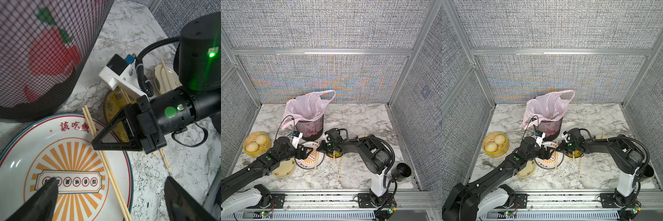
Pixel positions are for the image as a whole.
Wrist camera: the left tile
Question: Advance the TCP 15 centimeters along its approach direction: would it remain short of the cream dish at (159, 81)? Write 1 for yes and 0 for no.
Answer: 1

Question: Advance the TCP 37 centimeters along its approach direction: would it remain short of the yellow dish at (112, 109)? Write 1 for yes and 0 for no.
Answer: 0

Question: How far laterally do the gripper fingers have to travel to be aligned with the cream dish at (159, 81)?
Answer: 6.3 inches to the right

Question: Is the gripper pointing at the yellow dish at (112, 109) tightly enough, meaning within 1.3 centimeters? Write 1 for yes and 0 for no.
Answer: 0

